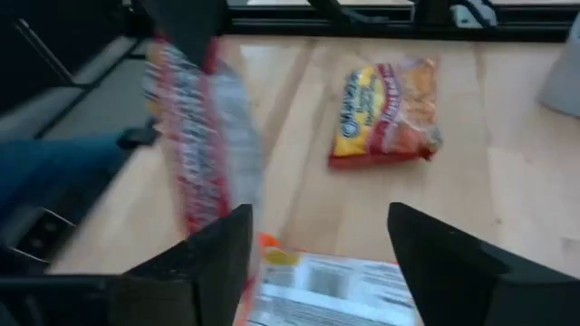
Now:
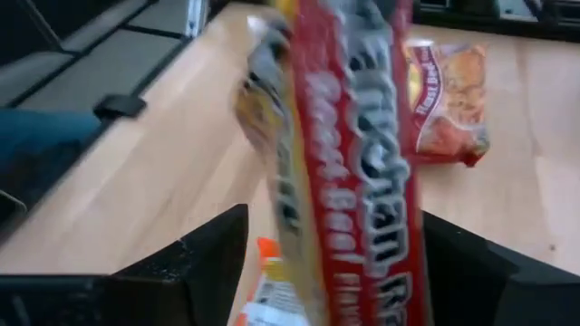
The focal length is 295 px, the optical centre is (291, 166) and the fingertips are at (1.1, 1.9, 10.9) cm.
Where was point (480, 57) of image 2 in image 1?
[432, 69]
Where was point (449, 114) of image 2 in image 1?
[408, 119]
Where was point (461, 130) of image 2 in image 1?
[418, 132]
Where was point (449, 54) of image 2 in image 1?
[406, 69]
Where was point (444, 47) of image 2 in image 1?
[402, 63]
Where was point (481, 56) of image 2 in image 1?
[432, 68]
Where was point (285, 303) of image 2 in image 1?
[282, 280]
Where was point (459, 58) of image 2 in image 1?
[414, 71]
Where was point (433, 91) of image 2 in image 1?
[395, 101]
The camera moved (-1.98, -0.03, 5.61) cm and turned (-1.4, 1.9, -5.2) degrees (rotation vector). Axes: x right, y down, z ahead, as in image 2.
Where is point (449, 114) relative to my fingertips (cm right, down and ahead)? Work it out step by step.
Match in image 1: (408, 119)
Lens distortion: small
Without the rotation = (408, 119) rotated by (1.4, -1.9, 5.2) degrees = (401, 123)
Parallax in x = 401 − 449 = -48 px
Pixels from centre = 401 − 291 = 110 px
Depth = (focal length × move right − pixels from centre × move ahead) / parallax = (295 × (-1.98) − 110 × 5.61) / (-48) = (-584.1 − 617.1) / (-48) = -1201.2 / (-48) = 25.0 cm
Right of the camera = (x − centre x) × depth / focal length = (449 − 291) × 25.0 / 295 = 13.4 cm
Down from the camera = (y − centre y) × depth / focal length = (114 − 166) × 25.0 / 295 = -4.4 cm
From the fingertips = (right, down, depth) − fingertips = (13.4, -4.4, 25.0) − (1.1, 1.9, 10.9) = (12.3, -6.3, 14.1) cm
Between the fingers? no
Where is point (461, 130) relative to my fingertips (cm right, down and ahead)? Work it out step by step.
Match in image 1: (418, 132)
Lens distortion: small
Without the rotation = (418, 132) rotated by (1.4, -1.9, 5.2) degrees = (410, 136)
Parallax in x = 410 − 461 = -51 px
Pixels from centre = 410 − 291 = 119 px
Depth = (focal length × move right − pixels from centre × move ahead) / parallax = (295 × (-1.98) − 119 × 5.61) / (-51) = (-584.1 − 667.59) / (-51) = -1251.69 / (-51) = 24.5 cm
Right of the camera = (x − centre x) × depth / focal length = (461 − 291) × 24.5 / 295 = 14.1 cm
Down from the camera = (y − centre y) × depth / focal length = (130 − 166) × 24.5 / 295 = -3.0 cm
From the fingertips = (right, down, depth) − fingertips = (14.1, -3.0, 24.5) − (1.1, 1.9, 10.9) = (13.0, -4.9, 13.6) cm
Between the fingers? no
